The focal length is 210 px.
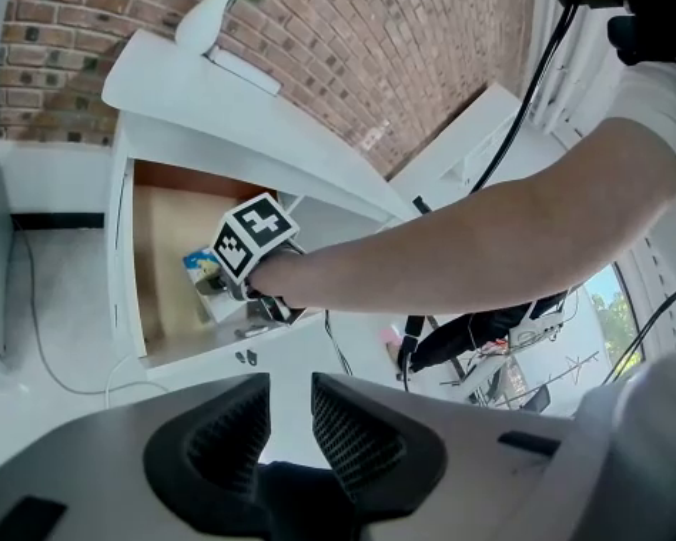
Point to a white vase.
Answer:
[203, 14]

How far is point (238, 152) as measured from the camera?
23.6 centimetres

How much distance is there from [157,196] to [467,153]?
2066mm

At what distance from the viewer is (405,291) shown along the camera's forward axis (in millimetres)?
181

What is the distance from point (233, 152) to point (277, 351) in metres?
0.98

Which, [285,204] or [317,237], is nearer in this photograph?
[285,204]

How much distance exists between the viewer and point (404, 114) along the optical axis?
129.8 cm

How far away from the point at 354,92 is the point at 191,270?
1158 millimetres

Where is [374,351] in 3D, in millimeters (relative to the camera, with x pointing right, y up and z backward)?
(303, -650, -1689)

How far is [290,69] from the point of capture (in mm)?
649

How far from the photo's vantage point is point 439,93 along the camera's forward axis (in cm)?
127.0

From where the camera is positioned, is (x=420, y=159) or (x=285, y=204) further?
(x=420, y=159)

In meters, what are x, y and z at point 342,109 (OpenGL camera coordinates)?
(0.057, 0.852, -0.991)

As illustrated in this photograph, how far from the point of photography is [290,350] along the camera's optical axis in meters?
1.07

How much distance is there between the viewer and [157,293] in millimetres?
277

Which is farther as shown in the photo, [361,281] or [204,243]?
[204,243]

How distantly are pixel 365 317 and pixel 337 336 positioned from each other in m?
0.52

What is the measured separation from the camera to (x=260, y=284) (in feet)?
0.81
